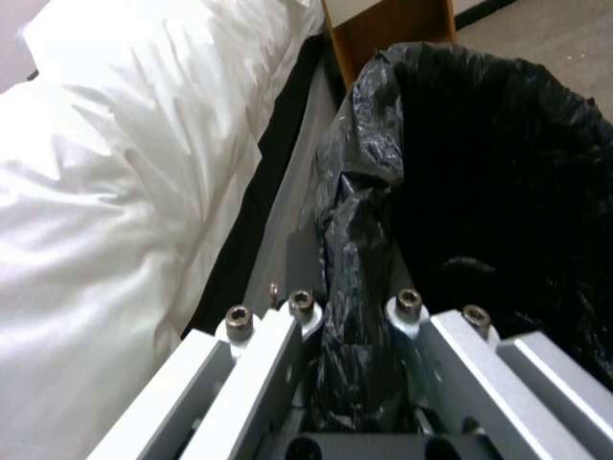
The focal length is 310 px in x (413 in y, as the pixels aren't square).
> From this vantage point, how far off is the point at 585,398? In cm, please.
Approximately 6.5 centimetres
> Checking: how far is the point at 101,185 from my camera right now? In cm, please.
Approximately 31.1 centimetres
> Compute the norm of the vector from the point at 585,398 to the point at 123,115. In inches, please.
Approximately 16.5 inches
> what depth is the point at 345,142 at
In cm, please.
Approximately 12.1 centimetres
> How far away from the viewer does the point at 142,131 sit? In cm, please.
Approximately 37.4 centimetres
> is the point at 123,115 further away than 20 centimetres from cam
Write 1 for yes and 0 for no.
1
